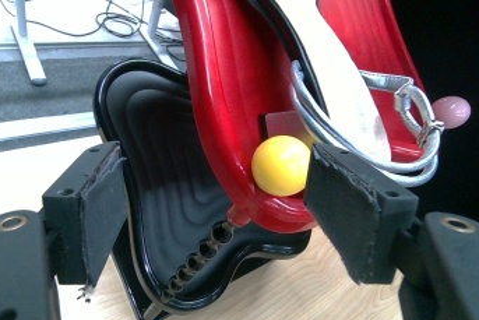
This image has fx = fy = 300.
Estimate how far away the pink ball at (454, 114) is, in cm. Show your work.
Physical size ~ 2.9 cm
Edge pixels: (446, 97), (459, 124)
Size in pixels = sqrt((459 - 446)**2 + (124 - 97)**2) = 30 px
Distance = focal length * physical size / size in pixels = 300 * 2.9 / 30 = 29.0 cm
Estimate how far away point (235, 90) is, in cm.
18.7
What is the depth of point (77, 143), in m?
0.53
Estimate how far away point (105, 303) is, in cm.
39.7
